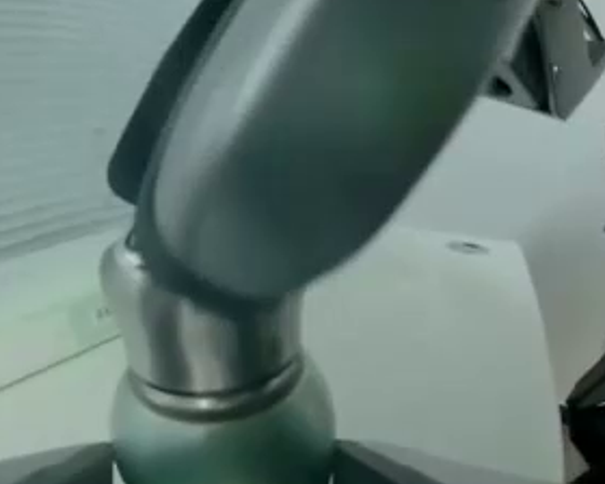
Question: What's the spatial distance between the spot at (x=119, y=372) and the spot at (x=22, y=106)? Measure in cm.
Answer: 42.3 cm

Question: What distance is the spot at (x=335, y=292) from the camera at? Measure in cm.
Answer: 37.0 cm

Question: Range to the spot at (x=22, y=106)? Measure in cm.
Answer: 35.1 cm

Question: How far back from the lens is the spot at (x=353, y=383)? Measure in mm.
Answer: 220 mm

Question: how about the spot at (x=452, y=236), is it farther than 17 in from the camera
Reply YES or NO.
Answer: YES

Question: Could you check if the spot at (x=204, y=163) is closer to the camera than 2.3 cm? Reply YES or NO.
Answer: NO

